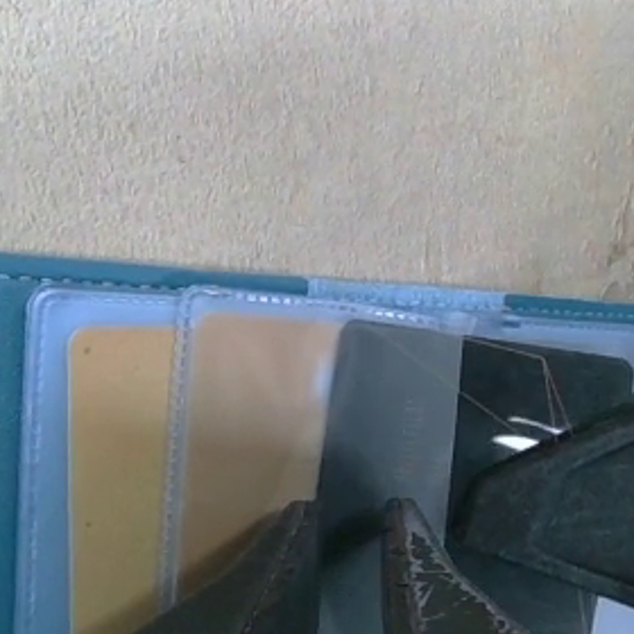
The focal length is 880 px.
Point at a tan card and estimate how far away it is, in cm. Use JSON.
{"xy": [121, 367], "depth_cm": 14.0}
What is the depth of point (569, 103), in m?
0.182
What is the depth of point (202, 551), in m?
0.150
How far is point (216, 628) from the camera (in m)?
0.089
